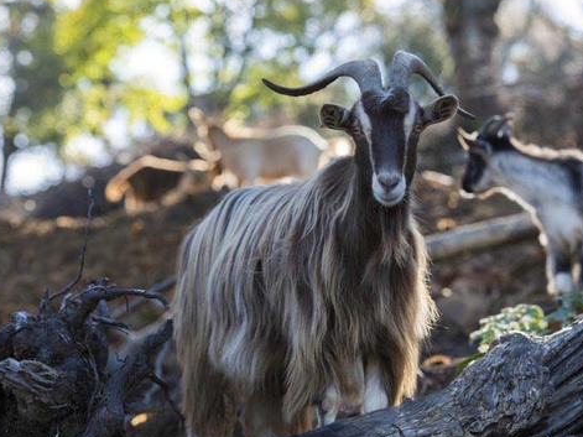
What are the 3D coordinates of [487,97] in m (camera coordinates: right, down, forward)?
(3.18, -1.97, 17.25)

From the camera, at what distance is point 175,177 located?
56.3ft

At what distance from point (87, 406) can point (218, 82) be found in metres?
23.3

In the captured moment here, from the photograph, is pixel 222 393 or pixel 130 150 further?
pixel 130 150

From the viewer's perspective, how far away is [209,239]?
7.11 metres

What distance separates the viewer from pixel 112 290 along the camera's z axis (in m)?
5.39

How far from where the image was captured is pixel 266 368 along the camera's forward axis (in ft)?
20.7

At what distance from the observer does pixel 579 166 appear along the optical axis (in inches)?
340

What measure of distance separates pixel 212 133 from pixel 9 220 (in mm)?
3399

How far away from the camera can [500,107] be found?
17.4 metres

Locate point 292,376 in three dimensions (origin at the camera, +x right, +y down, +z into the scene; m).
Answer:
(0.01, 0.88, 5.94)

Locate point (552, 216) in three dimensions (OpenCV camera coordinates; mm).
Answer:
(2131, -20, 8635)

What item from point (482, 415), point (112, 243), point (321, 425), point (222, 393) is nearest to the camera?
point (482, 415)

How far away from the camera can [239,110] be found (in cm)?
2834

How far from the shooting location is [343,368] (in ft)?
19.4

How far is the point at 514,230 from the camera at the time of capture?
9.91m

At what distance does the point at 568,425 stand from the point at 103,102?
2475cm

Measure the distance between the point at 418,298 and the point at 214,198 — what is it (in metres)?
9.37

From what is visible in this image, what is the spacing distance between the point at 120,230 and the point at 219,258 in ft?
26.4

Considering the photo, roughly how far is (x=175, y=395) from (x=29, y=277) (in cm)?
514

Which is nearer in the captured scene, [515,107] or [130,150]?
[515,107]

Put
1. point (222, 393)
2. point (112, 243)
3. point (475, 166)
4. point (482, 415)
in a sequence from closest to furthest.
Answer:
point (482, 415) → point (222, 393) → point (475, 166) → point (112, 243)
